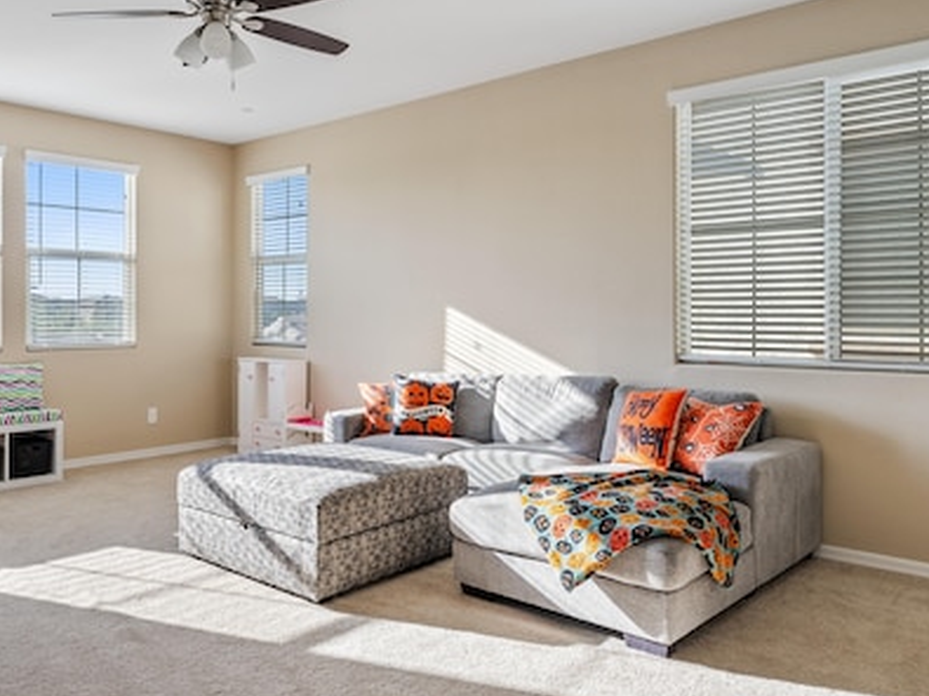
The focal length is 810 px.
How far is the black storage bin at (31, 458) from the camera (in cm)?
598.8
